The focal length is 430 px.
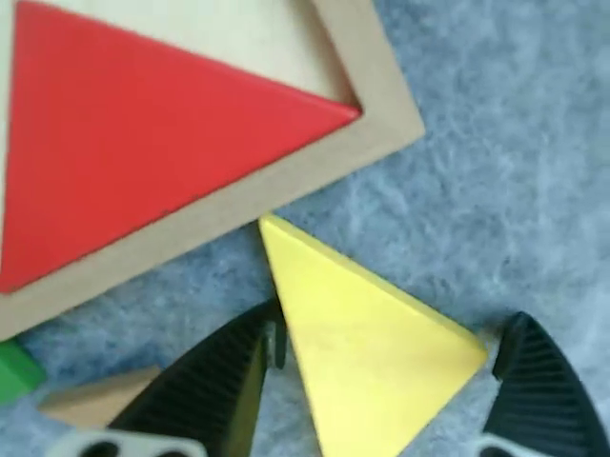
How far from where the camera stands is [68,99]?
3.48 inches

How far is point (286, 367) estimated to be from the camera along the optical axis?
12.4cm

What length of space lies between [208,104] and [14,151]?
0.143ft

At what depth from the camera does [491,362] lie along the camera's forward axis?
12.3cm

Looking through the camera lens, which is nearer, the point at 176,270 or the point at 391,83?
the point at 391,83

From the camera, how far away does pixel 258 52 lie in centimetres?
9.1

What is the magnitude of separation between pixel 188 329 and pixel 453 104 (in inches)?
3.54

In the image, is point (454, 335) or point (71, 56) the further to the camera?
point (454, 335)

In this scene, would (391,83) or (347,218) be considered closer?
(391,83)

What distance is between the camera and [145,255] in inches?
4.00

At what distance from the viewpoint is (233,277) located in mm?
114

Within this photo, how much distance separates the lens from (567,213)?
0.349ft

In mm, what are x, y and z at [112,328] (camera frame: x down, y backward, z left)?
(28, -120, 57)

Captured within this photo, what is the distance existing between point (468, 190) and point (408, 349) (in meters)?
0.042

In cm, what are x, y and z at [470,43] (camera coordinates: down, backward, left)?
(-4.0, -9.3, -3.3)

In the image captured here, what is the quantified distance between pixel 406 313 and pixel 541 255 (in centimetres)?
3.9

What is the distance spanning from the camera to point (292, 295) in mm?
103

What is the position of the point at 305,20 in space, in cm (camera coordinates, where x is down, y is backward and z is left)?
(-4.3, -8.8, 0.2)

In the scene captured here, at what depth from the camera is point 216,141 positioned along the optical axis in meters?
0.091

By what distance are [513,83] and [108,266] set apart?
102 mm

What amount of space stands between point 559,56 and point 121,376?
13.8 cm
